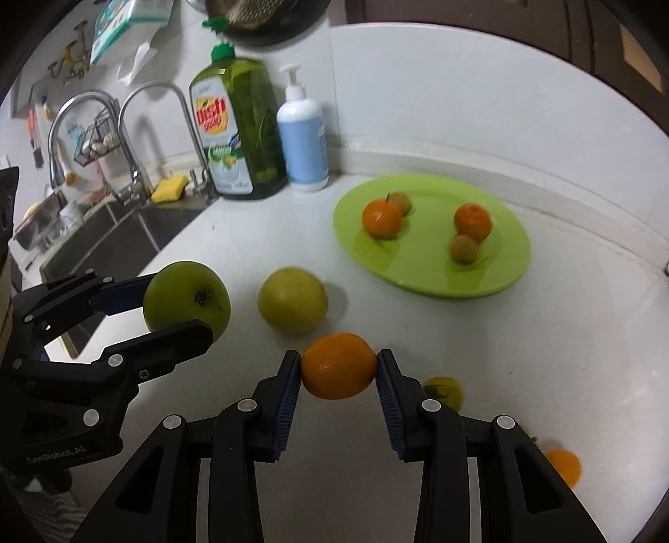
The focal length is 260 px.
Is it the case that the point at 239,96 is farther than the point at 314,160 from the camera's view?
No

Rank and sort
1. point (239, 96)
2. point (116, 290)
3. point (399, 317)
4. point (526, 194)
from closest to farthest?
point (116, 290) < point (399, 317) < point (239, 96) < point (526, 194)

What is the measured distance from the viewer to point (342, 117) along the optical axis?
332 mm

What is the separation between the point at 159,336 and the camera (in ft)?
0.29

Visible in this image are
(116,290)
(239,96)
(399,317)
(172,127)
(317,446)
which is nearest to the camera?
(116,290)

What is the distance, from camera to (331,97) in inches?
12.23

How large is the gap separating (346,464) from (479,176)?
378mm

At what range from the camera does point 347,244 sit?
0.24 metres

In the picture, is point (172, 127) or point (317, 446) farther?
point (172, 127)

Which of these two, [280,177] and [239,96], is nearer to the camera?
[239,96]

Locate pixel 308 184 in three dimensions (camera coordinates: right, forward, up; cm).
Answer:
(-4.1, 34.0, 14.4)

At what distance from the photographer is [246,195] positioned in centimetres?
34.6

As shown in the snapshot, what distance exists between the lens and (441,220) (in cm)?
27.6

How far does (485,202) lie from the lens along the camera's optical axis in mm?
279

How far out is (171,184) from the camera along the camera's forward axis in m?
0.45

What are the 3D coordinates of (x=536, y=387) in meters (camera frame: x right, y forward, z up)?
(0.151, 0.142, -0.076)

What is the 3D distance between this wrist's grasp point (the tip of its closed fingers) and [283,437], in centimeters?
6.1

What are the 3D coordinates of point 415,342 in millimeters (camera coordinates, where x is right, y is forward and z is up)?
(58, 184, -41)

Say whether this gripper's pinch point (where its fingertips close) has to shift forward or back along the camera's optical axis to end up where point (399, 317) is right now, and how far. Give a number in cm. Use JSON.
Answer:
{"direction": "forward", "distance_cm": 7.1}

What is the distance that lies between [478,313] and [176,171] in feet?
2.27

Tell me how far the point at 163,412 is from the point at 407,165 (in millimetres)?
417

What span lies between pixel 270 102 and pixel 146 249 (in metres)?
0.32

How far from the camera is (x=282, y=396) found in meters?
0.08

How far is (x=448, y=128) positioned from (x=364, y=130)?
0.414 feet

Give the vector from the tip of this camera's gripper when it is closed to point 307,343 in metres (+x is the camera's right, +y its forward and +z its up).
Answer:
(-0.024, 0.063, -0.006)

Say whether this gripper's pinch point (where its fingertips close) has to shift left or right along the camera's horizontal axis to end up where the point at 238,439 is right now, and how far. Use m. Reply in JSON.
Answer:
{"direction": "left", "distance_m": 0.029}
